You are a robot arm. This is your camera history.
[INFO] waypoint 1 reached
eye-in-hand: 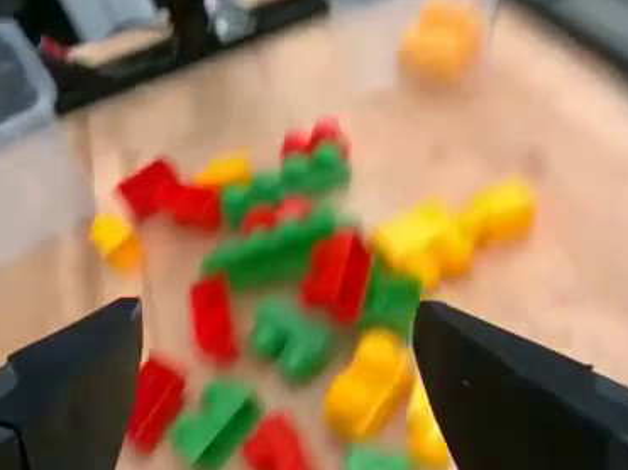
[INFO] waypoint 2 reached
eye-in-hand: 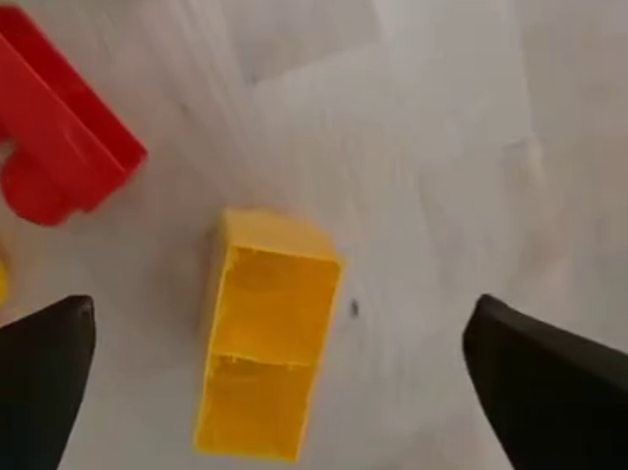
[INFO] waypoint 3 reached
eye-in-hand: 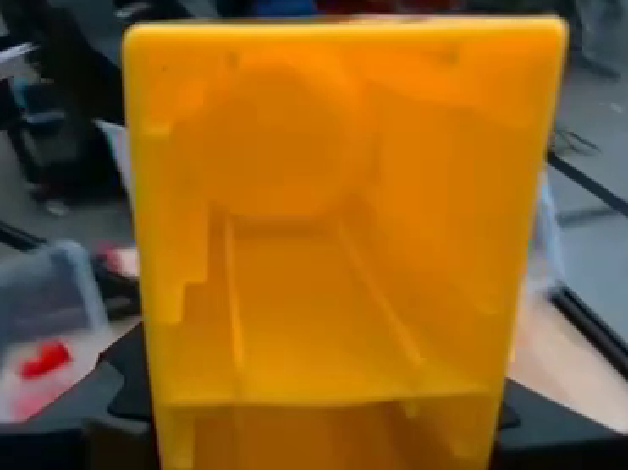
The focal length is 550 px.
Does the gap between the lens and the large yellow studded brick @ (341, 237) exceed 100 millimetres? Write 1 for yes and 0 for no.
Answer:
0
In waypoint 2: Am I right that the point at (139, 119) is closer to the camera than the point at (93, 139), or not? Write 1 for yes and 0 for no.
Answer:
0
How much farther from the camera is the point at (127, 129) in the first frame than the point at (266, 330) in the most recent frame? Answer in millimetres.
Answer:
604
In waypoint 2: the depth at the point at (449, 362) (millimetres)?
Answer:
229
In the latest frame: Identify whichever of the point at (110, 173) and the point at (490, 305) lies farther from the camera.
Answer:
point at (110, 173)
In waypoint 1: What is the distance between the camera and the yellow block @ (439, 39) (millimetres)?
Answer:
570
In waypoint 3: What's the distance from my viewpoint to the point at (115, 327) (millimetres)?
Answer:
756
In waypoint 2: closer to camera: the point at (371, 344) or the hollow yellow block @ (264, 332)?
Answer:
hollow yellow block @ (264, 332)
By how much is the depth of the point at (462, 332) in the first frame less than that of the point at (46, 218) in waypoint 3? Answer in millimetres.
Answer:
2715
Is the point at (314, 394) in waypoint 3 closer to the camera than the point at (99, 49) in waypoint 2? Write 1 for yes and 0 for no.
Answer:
1
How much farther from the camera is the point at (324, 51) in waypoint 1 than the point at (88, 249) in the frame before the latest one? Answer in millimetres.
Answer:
513
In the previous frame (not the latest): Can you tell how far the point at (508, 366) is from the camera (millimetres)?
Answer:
99
